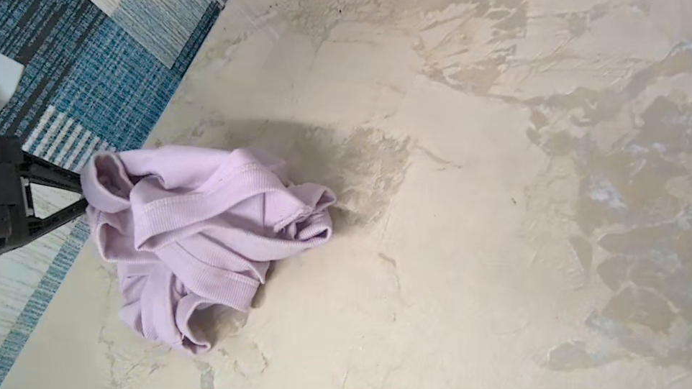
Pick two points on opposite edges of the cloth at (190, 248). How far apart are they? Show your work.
Actual size ~ 18.7 cm
Edge pixels: (101, 257), (331, 235)
Apparent size = sqrt((331 - 101)**2 + (257 - 235)**2) = 231 px
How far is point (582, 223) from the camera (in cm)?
28.4
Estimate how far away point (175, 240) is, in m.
0.36
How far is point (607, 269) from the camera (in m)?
0.26
